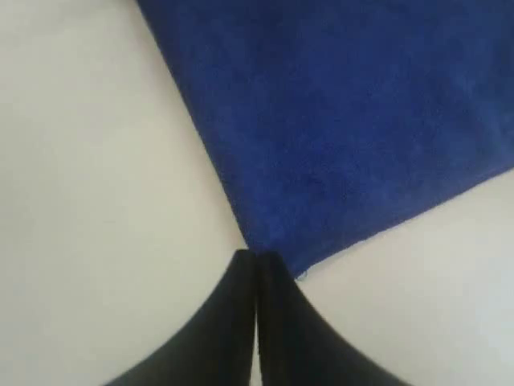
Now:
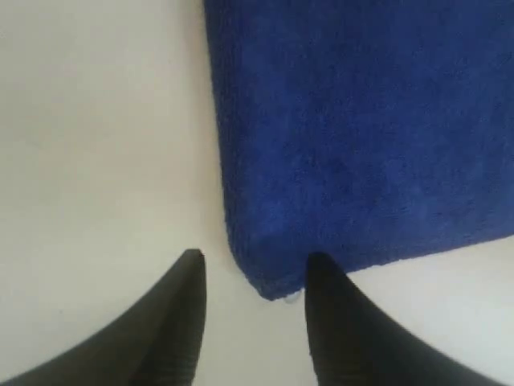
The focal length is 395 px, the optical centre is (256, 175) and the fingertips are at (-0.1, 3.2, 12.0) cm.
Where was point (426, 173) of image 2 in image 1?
[377, 165]
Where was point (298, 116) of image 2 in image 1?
[270, 156]
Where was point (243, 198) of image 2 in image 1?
[250, 219]
